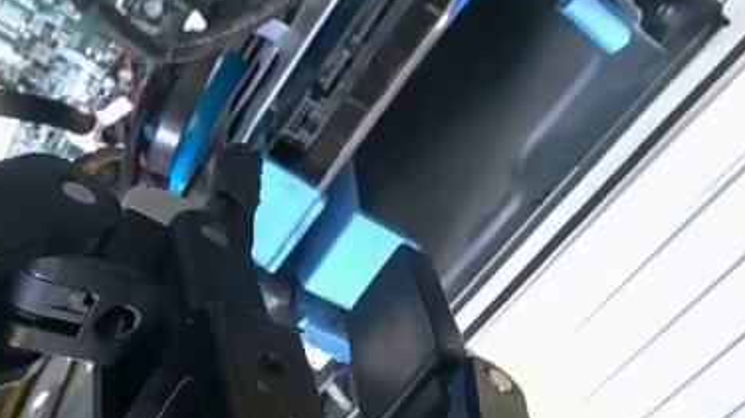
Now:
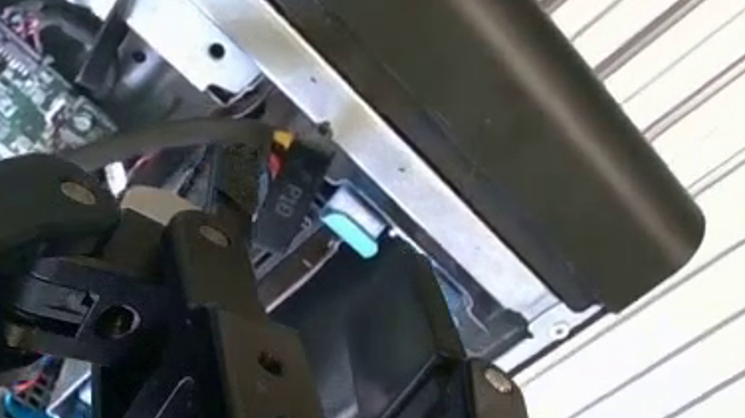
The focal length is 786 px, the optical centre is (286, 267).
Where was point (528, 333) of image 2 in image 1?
[722, 21]
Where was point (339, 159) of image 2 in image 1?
out of view
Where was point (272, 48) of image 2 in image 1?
out of view
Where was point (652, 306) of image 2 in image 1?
out of view
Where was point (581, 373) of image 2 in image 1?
out of view
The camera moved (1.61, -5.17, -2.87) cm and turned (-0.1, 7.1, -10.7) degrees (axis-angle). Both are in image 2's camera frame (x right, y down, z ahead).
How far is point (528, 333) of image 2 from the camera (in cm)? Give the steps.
Same point in image 1: (722, 21)
Lens distortion: small
Without the rotation = (722, 21) rotated by (0.1, -7.1, 10.7) degrees = (638, 106)
Shift in y = 106 - 333 = -227 px
Pixels from centre = 106 - 267 = -161 px
Depth = (focal length * move down - pixels from centre * move ahead) / shift = (786 * (-5.17) - (-161) * (-2.87)) / (-227) = (-4063.62 - 462.07) / (-227) = -4525.69 / (-227) = 19.9 cm
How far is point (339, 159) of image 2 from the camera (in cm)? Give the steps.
Same point in image 1: out of view, so can't triangulate
Depth: about 19.0 cm
